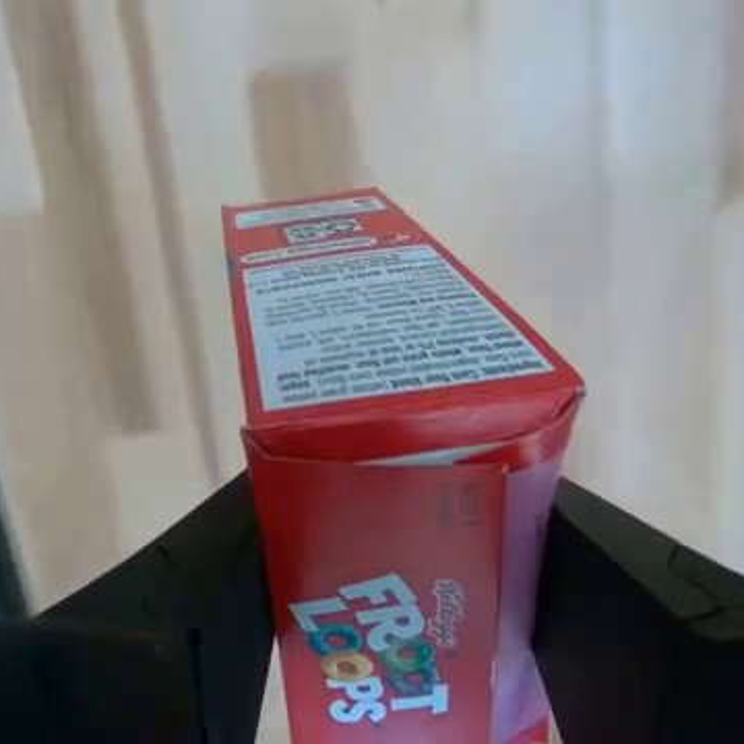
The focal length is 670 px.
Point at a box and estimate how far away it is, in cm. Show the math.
Position in the image: (410, 391)
Endpoints: (252, 483), (561, 455)
Apparent span = √((561 - 252)² + (483 - 455)²) = 310 px
True span ≈ 3.6 cm
Depth = focal length · true span / apparent span = 670 · 3.6 / 310 = 7.8 cm
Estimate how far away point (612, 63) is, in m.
0.246
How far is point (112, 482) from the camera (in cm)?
30.0
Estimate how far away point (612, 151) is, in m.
0.255
